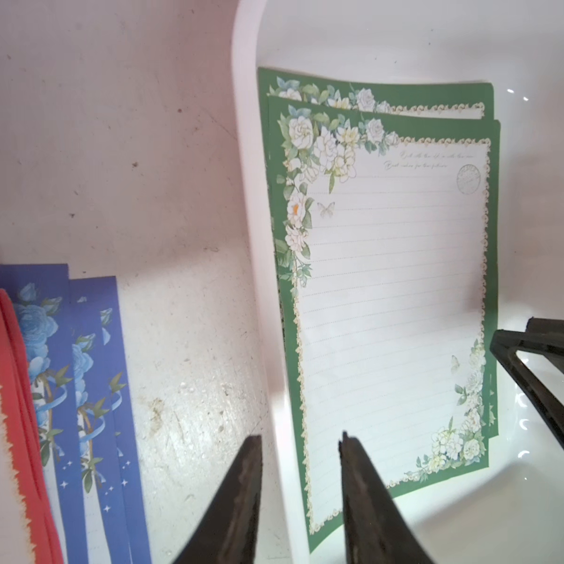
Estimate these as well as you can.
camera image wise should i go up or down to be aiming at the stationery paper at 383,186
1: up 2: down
1
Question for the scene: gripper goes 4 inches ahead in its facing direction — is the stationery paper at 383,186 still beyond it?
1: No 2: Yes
2
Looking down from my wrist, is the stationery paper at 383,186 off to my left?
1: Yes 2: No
2
